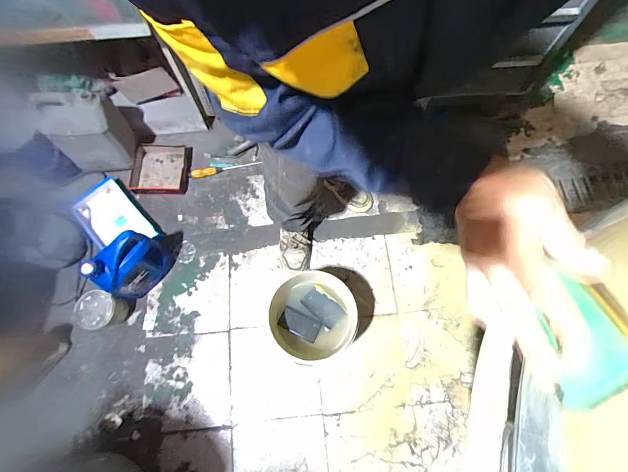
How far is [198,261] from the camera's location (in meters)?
1.32

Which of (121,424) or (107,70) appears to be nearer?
(121,424)

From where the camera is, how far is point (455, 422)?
1132 millimetres

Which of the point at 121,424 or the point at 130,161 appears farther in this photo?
the point at 130,161

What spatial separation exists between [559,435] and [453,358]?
103.3 centimetres

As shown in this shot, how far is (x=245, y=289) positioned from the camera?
4.210ft

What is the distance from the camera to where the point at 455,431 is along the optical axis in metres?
1.12

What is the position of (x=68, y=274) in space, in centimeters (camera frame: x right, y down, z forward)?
(-105.2, 16.5, 143.0)

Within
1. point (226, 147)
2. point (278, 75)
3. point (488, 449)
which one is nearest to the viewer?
point (278, 75)

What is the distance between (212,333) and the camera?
1.24 m

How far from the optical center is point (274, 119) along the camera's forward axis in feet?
1.09

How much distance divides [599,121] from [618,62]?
326 millimetres

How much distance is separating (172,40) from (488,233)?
315 millimetres

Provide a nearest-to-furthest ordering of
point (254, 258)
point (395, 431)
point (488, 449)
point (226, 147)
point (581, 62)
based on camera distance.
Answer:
point (488, 449), point (395, 431), point (254, 258), point (226, 147), point (581, 62)

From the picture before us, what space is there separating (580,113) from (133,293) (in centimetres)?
210.7

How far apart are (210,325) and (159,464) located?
456 mm

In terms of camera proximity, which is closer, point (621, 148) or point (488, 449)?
point (488, 449)

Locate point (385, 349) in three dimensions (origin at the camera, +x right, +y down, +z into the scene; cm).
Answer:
(25.9, 40.9, 120.5)

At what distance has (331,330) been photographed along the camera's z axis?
1.09 meters

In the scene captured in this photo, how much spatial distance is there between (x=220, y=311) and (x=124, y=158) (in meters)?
0.80

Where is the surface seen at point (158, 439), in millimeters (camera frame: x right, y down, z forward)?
(-522, 685, 1124)

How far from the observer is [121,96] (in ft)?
4.29

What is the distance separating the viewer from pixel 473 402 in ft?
1.37
